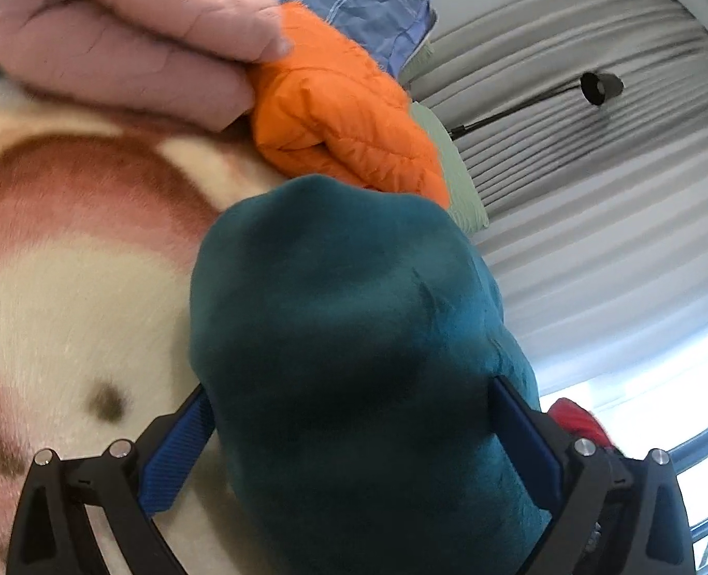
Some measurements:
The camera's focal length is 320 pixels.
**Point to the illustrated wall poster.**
Not in frame

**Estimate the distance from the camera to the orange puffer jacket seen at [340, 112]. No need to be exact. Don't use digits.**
Twenty centimetres

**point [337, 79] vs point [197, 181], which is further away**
Point [337, 79]

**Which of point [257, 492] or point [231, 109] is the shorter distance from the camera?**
Point [257, 492]

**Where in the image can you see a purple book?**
Not in frame

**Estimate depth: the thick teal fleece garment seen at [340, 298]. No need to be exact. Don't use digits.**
Ten centimetres

